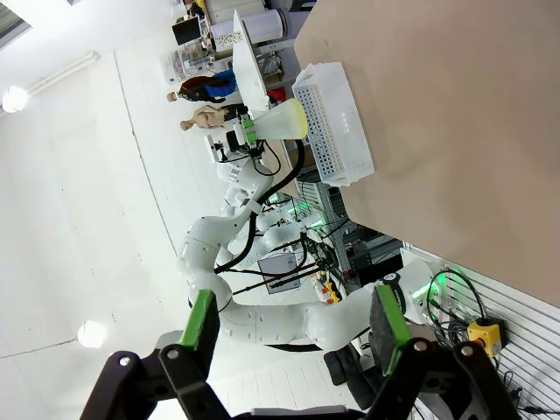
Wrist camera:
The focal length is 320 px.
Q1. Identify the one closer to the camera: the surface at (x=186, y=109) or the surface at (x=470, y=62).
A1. the surface at (x=470, y=62)

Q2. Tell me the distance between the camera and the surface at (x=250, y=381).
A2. 3.31 metres from the camera.

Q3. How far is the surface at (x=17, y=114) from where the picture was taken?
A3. About 3.45 metres from the camera.

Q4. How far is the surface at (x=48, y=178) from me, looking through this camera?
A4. It's 3.74 metres away.

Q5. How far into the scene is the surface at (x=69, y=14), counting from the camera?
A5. About 2.87 metres from the camera.

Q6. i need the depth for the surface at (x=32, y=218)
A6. 3.70 metres.

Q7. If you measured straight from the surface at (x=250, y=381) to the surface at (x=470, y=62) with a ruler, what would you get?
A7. It comes to 3.71 metres.

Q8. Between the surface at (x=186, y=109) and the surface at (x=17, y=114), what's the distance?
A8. Roughly 2.80 metres.

